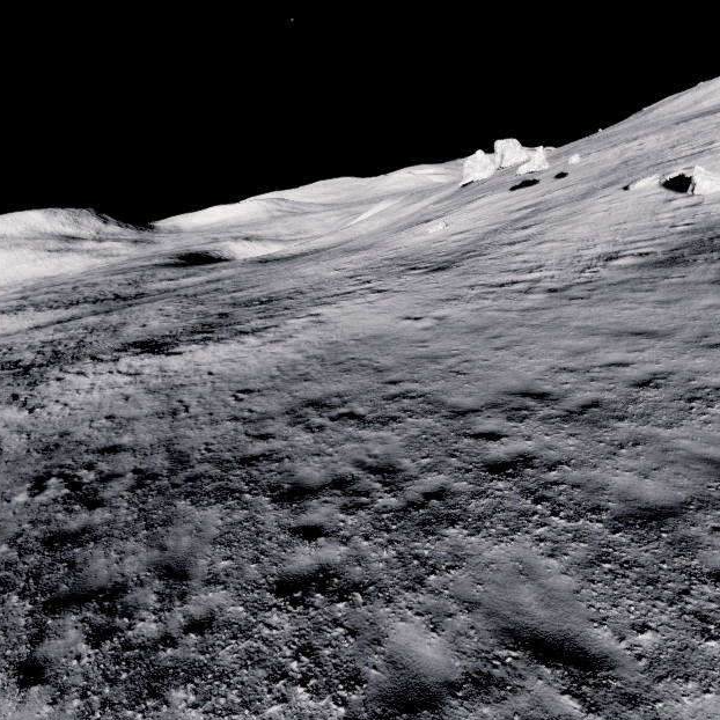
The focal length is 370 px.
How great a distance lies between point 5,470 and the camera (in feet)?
37.6

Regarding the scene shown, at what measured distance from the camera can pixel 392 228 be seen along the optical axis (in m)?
51.9

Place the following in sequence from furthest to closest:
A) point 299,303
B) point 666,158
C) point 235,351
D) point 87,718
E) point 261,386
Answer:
1. point 666,158
2. point 299,303
3. point 235,351
4. point 261,386
5. point 87,718

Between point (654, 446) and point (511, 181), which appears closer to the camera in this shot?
point (654, 446)

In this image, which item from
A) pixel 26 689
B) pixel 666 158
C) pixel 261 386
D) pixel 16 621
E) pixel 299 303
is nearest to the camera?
pixel 26 689

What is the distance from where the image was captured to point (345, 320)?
1986 cm

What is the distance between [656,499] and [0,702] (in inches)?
371

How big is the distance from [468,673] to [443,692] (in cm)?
33

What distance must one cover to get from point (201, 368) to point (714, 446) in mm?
17559

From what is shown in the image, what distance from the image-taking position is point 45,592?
21.2 feet

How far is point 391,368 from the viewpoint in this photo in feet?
40.9

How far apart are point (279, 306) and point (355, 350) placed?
14.3 metres

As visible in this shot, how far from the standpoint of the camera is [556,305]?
46.2 feet

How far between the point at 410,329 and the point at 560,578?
39.0 feet

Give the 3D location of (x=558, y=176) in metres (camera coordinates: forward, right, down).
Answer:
(39.77, 21.20, -19.64)

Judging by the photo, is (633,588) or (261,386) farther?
(261,386)

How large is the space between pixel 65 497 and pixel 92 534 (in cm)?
244

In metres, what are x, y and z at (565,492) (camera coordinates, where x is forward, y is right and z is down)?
(6.00, 3.32, 2.14)

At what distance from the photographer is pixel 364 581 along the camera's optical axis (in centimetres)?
537

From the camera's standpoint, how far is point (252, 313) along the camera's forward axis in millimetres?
27477

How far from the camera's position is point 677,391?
25.0ft

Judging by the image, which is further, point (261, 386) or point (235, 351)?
point (235, 351)

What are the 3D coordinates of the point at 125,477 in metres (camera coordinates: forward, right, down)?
(9.63, -6.12, 3.06)
